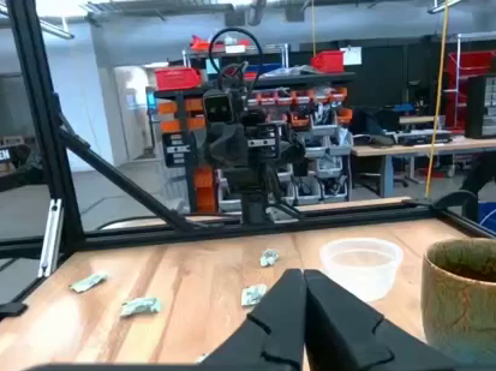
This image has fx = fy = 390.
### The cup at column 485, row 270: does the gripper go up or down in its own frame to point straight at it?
down

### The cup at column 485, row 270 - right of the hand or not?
yes

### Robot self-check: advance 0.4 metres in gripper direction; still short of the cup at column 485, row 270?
no

